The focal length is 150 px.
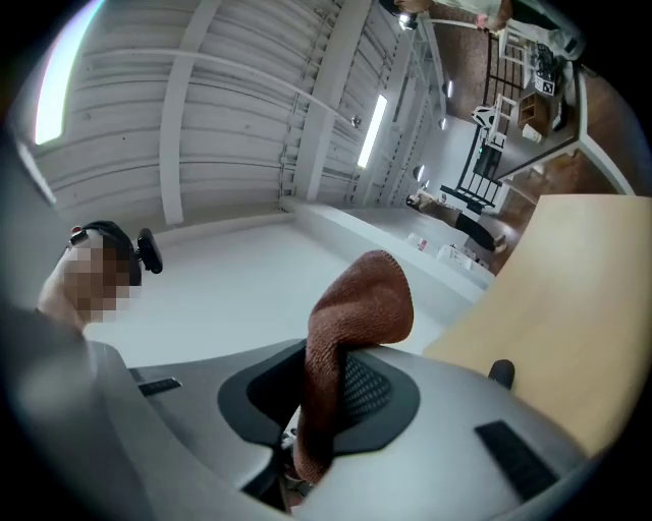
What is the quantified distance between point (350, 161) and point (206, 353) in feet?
12.26

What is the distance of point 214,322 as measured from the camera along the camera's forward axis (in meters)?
0.66

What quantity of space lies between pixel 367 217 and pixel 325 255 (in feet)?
7.56

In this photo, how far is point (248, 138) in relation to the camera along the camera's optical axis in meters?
1.39

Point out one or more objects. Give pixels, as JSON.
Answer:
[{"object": "brown cloth", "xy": [357, 304]}]

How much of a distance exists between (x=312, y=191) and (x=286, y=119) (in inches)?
42.53

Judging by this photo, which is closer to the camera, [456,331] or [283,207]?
[456,331]

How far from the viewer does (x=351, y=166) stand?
3.12 meters

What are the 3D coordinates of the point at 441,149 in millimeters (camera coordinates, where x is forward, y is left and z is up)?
(4519, -4641, 4431)

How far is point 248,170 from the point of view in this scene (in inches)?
63.74

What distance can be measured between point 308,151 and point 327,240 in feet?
4.40

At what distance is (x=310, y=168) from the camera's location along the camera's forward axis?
6.488 ft

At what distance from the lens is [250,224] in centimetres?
155.4

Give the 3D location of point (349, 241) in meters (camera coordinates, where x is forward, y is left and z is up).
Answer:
(1.626, -0.248, 0.179)

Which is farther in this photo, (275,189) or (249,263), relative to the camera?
(275,189)

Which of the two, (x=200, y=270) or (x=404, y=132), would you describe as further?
(x=404, y=132)

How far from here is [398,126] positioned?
11.217 feet

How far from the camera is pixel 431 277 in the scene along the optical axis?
1193 mm
